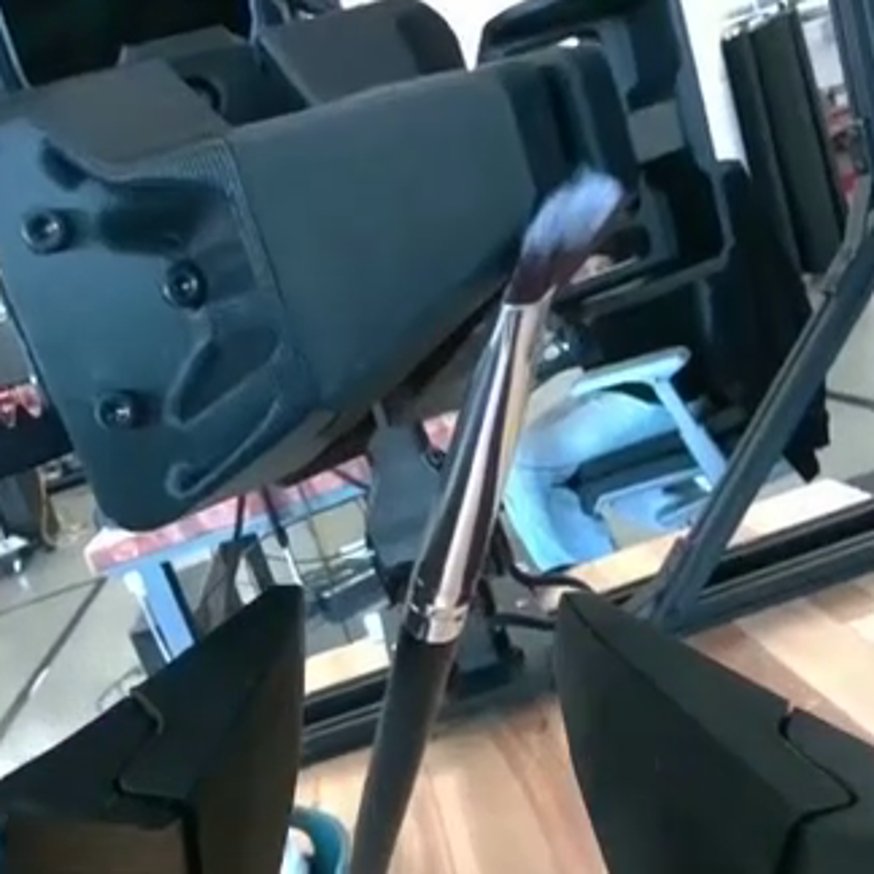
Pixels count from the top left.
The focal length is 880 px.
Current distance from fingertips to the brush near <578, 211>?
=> 5.7 centimeters
